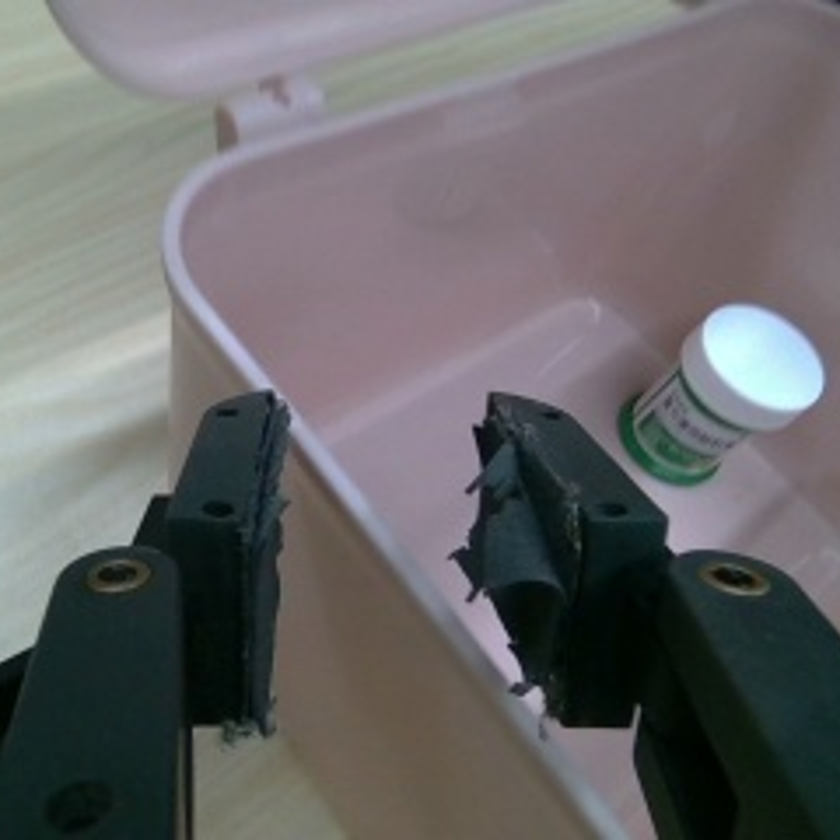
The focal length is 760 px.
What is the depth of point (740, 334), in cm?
23.6
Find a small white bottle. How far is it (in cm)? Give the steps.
Location: (743, 383)
Edges: (649, 470), (793, 326)
Size in the image = √((793 - 649)² + (470 - 326)²) = 204 px
Real size ≈ 6.4 cm
Depth = focal length × real size / size in the image = 760 × 6.4 / 204 = 23.8 cm
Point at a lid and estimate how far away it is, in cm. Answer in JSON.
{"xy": [176, 47], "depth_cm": 14.6}
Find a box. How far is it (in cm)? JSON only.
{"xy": [481, 239], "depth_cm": 22.1}
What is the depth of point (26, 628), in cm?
20.6
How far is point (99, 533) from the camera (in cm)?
22.3
